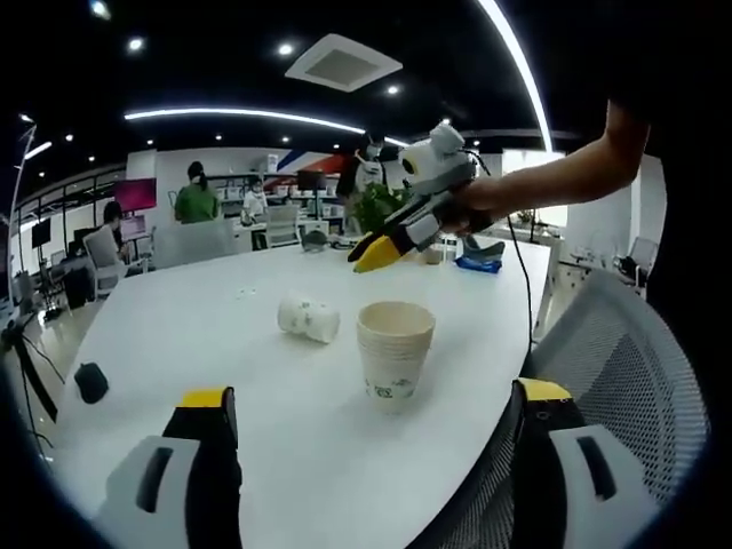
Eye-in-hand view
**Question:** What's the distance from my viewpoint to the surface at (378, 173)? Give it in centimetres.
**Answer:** 189.3 centimetres

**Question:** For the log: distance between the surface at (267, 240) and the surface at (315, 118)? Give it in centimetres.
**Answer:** 250.1 centimetres

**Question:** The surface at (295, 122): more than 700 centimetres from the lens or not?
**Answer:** no

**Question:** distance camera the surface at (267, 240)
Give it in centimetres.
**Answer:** 290.2 centimetres

